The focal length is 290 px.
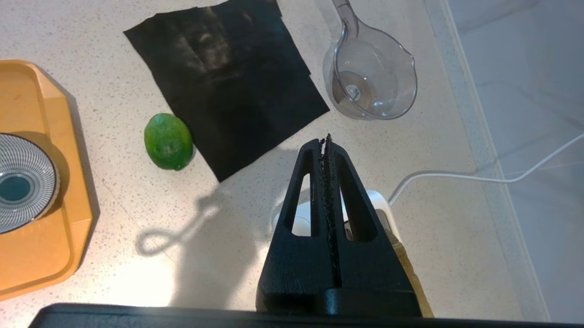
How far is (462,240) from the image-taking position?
61.4 centimetres

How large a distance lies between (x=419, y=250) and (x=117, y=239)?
0.517 meters

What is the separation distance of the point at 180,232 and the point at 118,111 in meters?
0.192

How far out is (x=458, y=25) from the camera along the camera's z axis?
2.176 feet

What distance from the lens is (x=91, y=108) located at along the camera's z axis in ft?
1.336

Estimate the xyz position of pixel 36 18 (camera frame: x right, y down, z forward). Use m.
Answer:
(-0.349, -0.201, 0.402)

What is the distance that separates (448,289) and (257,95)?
1.695 feet

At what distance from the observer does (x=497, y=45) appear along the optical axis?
598 millimetres

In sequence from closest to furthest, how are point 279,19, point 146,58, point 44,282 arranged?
point 44,282 < point 146,58 < point 279,19

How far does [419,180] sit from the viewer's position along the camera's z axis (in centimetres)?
61.0

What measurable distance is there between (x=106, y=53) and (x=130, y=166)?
6.63 inches

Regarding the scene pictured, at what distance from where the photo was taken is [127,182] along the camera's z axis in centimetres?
40.7

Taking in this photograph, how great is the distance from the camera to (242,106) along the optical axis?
18.85 inches

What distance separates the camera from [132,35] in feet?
1.438

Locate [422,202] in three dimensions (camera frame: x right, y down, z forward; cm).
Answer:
(26.3, 7.5, 60.1)

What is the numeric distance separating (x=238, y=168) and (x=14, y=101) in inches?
11.82

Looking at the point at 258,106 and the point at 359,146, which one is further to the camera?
the point at 359,146

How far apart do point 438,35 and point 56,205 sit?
2.615ft

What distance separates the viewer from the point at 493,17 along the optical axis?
59.2cm

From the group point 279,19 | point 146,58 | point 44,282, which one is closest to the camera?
point 44,282

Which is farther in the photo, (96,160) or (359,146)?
(359,146)

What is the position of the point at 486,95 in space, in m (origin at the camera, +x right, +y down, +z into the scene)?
(0.421, -0.153, 0.641)

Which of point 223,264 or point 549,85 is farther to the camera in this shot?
point 549,85
